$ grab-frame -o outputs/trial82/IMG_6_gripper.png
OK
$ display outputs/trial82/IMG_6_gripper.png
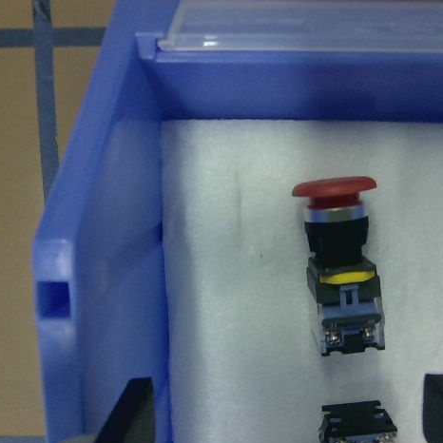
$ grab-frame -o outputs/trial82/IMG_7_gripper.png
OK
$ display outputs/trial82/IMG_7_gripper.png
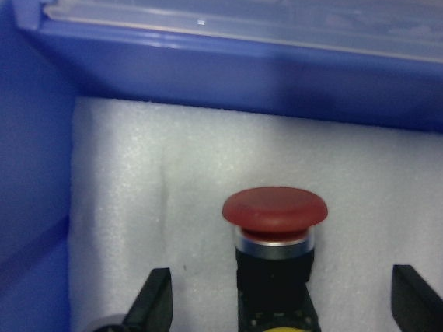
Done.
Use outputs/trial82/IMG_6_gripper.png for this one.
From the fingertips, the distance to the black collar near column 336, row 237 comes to 70 millimetres.
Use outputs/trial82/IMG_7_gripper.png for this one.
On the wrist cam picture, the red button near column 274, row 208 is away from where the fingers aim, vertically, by 38 millimetres up.
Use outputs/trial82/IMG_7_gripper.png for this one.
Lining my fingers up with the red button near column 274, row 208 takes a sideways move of 4 millimetres left.
